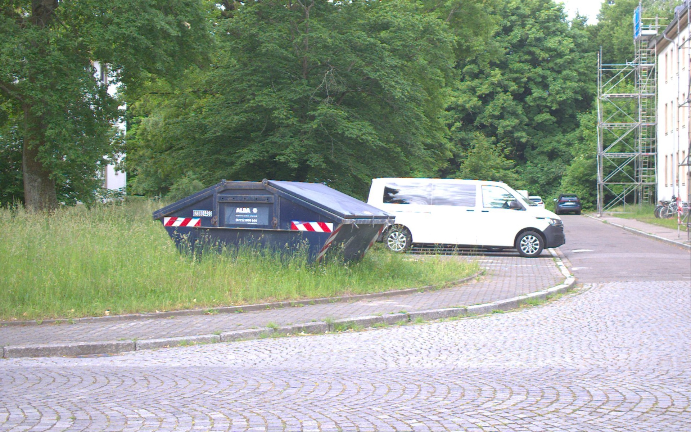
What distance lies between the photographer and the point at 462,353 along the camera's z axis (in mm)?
11761

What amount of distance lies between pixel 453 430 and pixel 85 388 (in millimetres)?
3340

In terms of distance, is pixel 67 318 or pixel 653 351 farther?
pixel 67 318

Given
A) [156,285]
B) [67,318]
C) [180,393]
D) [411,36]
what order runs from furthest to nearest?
[411,36] > [156,285] > [67,318] > [180,393]

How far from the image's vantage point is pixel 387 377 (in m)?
10.0

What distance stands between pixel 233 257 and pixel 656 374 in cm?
863

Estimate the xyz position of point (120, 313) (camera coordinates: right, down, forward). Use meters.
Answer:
(-2.75, 1.25, 15.24)

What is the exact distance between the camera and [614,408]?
8.49 meters

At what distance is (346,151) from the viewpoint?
4891 cm

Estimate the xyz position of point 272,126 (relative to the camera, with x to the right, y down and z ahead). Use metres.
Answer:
(-2.95, -3.57, 51.79)

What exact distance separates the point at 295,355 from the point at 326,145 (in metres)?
35.9

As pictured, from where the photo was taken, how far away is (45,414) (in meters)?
8.32

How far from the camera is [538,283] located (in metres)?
21.4

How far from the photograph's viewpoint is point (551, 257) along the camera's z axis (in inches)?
1229

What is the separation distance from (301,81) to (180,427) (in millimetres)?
40951

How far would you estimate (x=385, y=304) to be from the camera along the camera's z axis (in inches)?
690

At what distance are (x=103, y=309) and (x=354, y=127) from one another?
102 ft

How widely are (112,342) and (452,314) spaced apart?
16.0ft

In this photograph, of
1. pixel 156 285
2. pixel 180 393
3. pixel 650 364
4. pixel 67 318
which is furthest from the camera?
pixel 156 285

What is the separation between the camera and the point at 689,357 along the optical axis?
11505 millimetres

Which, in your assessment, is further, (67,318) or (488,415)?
(67,318)

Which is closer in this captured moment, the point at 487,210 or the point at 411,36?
the point at 487,210

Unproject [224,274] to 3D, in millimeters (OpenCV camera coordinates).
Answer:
(-1672, 874, 17378)
